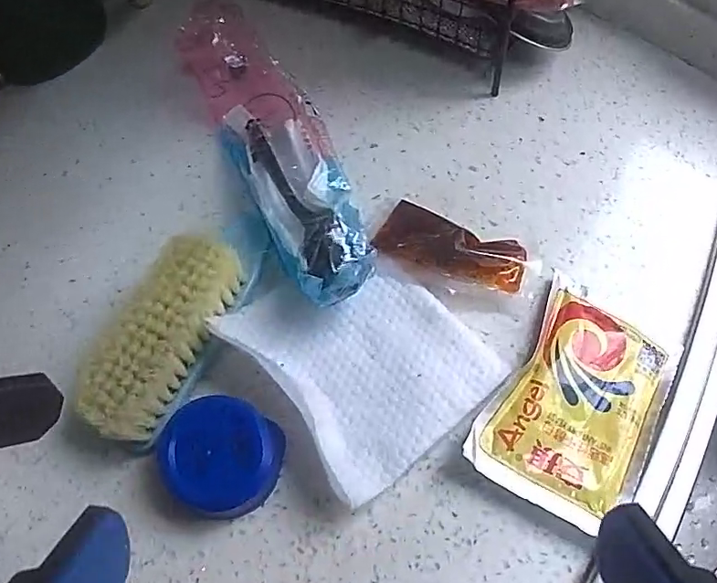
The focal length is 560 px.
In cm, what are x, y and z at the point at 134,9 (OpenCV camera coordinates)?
(-16.8, -21.6, 35.9)

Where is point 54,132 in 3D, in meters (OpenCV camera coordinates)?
(-0.190, -0.103, 0.304)

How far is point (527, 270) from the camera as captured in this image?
0.843 feet

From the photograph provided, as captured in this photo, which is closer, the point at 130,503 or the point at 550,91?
the point at 130,503

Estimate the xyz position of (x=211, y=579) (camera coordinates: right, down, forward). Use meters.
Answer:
(-0.059, 0.113, 0.195)

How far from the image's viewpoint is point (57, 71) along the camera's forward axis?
0.328 metres

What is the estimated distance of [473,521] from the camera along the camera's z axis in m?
0.207

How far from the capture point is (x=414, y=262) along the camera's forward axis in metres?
0.253

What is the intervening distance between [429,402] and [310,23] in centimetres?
26.1

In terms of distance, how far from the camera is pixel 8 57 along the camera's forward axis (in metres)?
0.309

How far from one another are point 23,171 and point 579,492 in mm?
344

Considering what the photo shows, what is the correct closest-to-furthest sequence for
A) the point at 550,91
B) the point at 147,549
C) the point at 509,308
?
the point at 147,549 → the point at 509,308 → the point at 550,91

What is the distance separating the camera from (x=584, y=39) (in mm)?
342

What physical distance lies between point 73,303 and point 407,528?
18.9 centimetres

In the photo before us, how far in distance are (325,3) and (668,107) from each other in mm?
242

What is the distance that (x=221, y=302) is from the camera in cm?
23.0

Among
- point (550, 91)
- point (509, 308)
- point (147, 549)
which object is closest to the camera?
point (147, 549)

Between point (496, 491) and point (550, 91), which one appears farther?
point (550, 91)

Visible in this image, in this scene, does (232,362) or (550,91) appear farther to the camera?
(550,91)

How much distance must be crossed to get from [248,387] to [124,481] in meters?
0.068

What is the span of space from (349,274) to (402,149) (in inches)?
3.80

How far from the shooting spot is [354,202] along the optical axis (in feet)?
0.900

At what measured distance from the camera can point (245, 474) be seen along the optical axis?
19.7 centimetres
